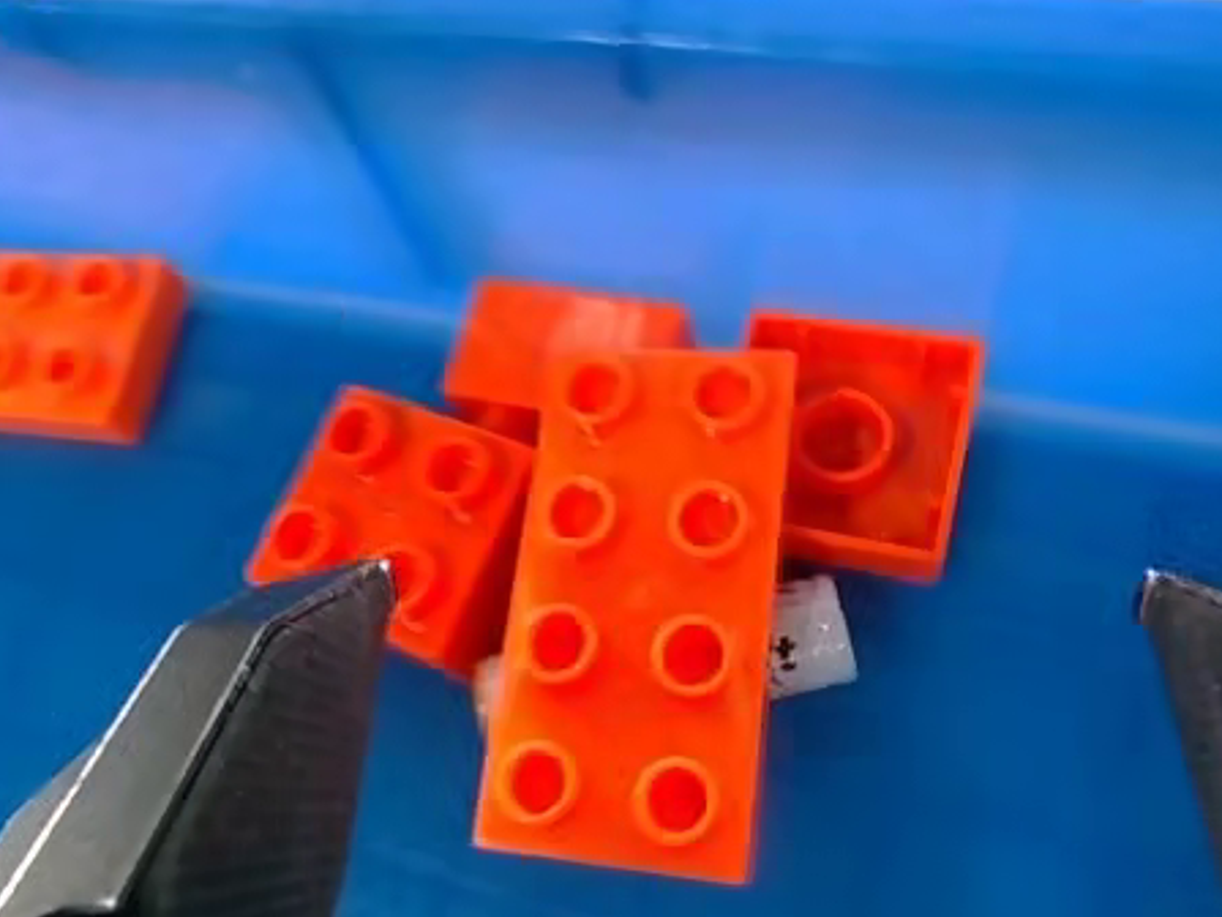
Estimate the long orange brick @ (639, 604)'s real width, not how big it looks in the image.
Answer:
Approx. 2.9 cm
Estimate the distance between the camera and the long orange brick @ (639, 604).
Answer:
Approx. 11.8 cm
What is the real-world size of the long orange brick @ (639, 604) at its longest?
Answer:
Approx. 5.9 cm
